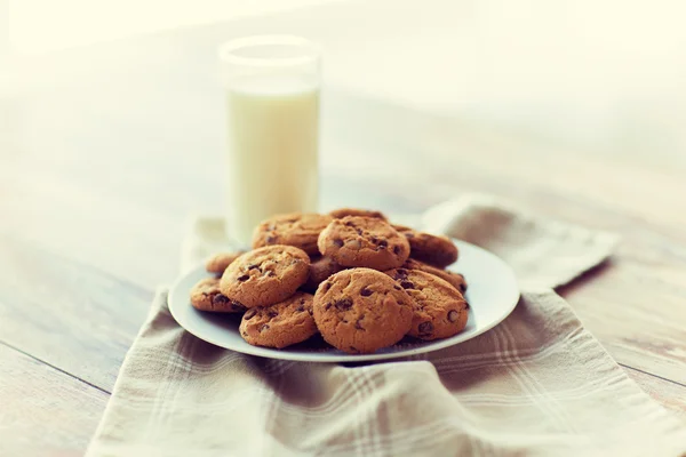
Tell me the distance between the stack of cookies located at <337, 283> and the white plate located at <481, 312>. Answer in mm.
Approx. 94 millimeters
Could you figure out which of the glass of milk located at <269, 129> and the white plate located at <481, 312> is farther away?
The glass of milk
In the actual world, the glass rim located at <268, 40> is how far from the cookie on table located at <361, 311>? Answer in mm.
Approx. 289 millimeters
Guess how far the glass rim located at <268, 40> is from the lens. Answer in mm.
Approx. 949 millimeters
